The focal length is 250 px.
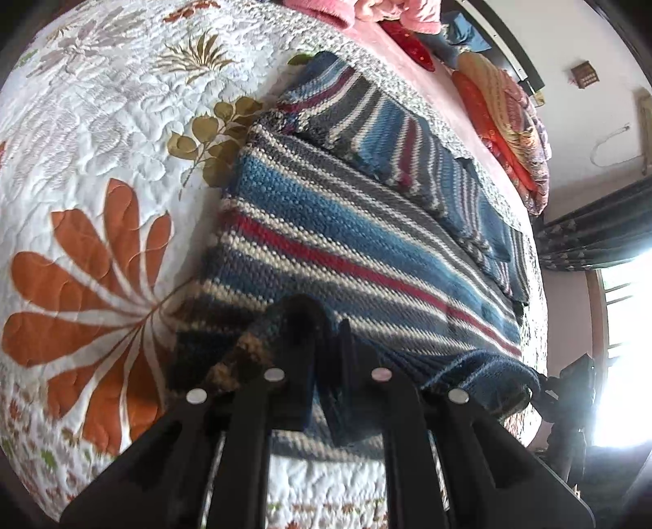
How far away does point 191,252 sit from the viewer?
124mm

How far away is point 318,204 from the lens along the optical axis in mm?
165

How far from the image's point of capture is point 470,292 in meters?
0.275

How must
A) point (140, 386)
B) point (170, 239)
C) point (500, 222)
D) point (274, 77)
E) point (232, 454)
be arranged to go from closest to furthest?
point (232, 454), point (140, 386), point (170, 239), point (274, 77), point (500, 222)

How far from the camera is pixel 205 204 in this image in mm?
135

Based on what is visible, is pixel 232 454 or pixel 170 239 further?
pixel 170 239

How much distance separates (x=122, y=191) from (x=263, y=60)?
0.204 m

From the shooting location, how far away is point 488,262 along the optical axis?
309 mm

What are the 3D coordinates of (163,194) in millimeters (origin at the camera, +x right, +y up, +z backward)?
(-97, 43, -120)

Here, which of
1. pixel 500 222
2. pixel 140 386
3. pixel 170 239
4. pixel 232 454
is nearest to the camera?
pixel 232 454

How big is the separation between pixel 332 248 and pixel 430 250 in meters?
0.119

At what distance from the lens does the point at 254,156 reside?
14.2 cm

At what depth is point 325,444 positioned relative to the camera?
0.131 metres

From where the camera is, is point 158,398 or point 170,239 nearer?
point 158,398

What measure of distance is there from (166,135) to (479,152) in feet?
2.393

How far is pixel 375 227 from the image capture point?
7.63 inches

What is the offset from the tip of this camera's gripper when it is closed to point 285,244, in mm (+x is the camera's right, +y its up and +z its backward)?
(-24, 48, -15)

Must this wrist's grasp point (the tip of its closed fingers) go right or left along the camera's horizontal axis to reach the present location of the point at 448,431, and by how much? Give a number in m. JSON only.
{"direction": "right", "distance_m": 0.037}

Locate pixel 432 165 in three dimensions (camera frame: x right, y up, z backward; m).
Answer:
(0.128, 0.124, -0.267)

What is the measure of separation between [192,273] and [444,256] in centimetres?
23.7

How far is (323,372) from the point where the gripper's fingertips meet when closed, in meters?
0.032

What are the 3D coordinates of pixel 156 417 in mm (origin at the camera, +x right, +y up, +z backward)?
(-90, -79, -91)

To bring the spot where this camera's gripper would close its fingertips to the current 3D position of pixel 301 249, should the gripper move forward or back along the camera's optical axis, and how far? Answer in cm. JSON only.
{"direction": "forward", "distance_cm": 2.0}

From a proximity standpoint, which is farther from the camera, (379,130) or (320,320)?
(379,130)

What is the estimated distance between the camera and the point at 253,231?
0.135 metres

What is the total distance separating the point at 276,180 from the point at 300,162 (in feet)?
0.092

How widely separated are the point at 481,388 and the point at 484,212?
31.4cm
